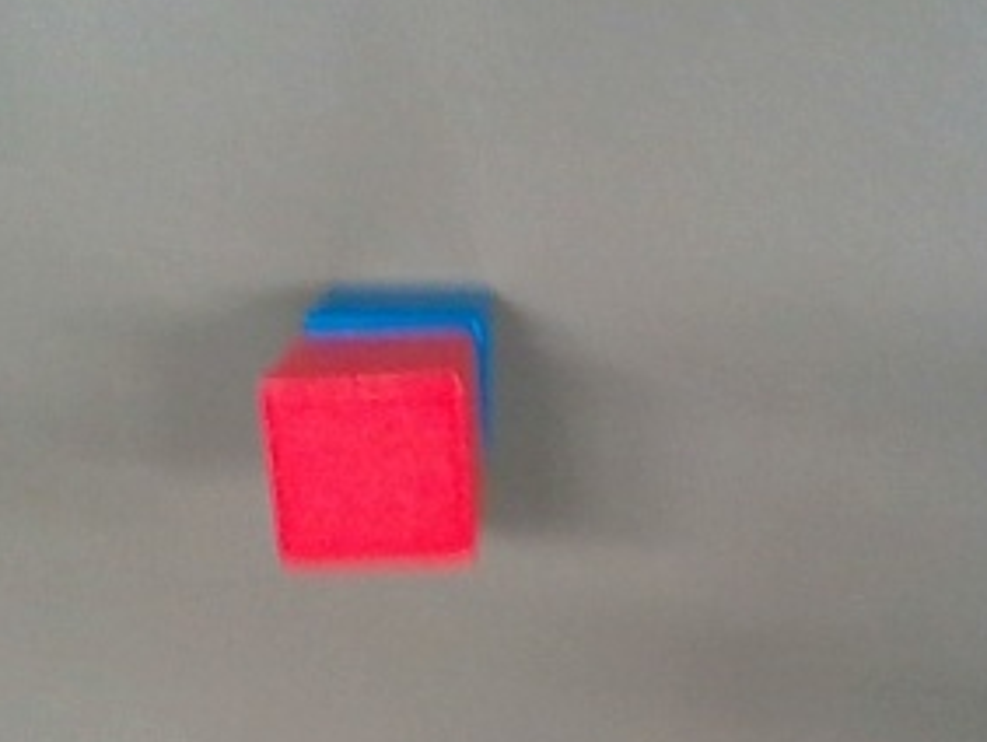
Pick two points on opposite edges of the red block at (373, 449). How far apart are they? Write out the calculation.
Real span ≈ 5.1 cm
Edge pixels: (272, 452), (478, 447)
Span in the image = √((478 − 272)² + (452 − 447)²) = 206 px
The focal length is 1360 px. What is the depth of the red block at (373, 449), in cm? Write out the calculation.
Depth = focal length × real span ÷ span in the image = 1360 × 5.1 ÷ 206 = 33.7 cm
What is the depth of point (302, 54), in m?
0.386
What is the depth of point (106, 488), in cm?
43.8
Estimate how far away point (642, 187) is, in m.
0.396
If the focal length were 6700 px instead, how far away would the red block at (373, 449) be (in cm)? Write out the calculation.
Depth = focal length × real span ÷ span in the image = 6700 × 5.1 ÷ 206 = 165.9 cm
